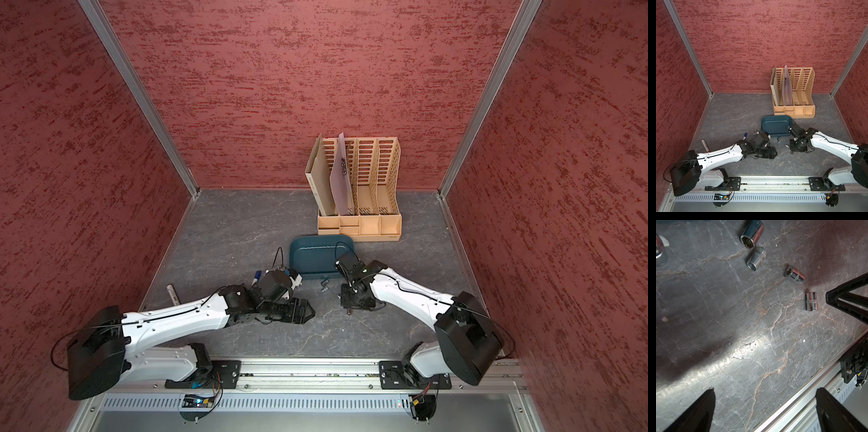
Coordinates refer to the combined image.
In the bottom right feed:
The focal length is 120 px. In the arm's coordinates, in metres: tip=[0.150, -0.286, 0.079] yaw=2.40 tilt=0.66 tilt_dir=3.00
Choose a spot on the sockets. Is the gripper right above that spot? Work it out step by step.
Sockets: at (811, 301)
Spot straight below the gripper: (735, 362)
Offset right in the image ≈ 0.129 m
Offset up in the image ≈ 0.074 m
Image right, in the arm's axes = (cos(yaw), sin(yaw)) = (cos(2.40), sin(2.40)) = (-0.737, 0.675)
Image up, in the arm's axes = (-sin(yaw), cos(yaw)) = (-0.675, -0.737)
Move = offset right × image right + offset up × image up = 0.129 × (-0.737, 0.675) + 0.074 × (-0.675, -0.737) = (-0.145, 0.033) m
Target = tip + move = (0.150, -0.286) + (-0.145, 0.033) = (0.005, -0.253) m
Length of the move = √((-0.145)² + 0.033²) = 0.149 m
Lined up (within 0.02 m)? 0.149 ≥ 0.02, so no
